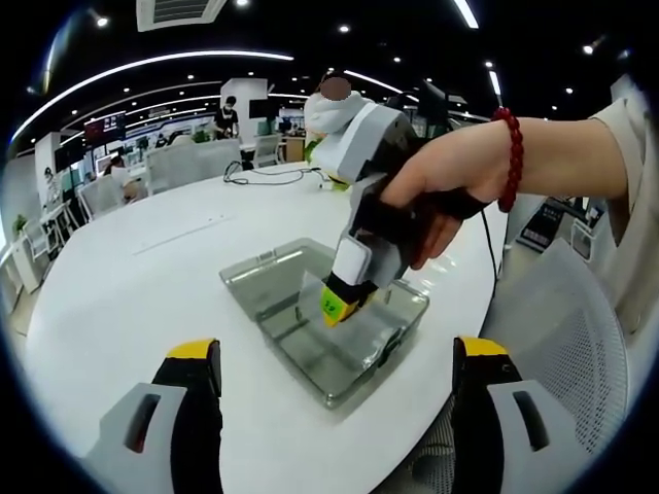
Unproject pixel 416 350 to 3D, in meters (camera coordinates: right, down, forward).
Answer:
(0.095, 0.122, 0.220)

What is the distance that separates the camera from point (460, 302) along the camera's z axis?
0.288 meters

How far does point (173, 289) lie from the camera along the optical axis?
0.274 metres

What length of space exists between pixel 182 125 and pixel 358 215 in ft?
21.437

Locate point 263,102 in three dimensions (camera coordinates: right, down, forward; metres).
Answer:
(-1.279, -2.556, 3.092)

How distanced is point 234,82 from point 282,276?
19.791ft

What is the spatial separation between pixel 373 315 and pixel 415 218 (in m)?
0.167

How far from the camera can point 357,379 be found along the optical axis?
0.151 metres

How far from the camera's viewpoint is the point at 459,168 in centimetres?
10.7

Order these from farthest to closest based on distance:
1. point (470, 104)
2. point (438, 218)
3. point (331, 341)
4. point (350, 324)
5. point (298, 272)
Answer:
point (470, 104)
point (298, 272)
point (350, 324)
point (331, 341)
point (438, 218)

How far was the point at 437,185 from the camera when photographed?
0.393 ft

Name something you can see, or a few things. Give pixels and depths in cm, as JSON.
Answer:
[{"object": "box", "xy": [309, 355], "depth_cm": 21.3}]

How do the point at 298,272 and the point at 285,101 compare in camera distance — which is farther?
the point at 285,101

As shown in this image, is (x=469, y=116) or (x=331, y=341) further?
(x=469, y=116)

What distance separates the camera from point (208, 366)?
0.065 meters

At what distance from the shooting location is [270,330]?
22.1 centimetres

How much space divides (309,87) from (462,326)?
245.56 inches

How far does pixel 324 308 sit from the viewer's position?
17.8cm
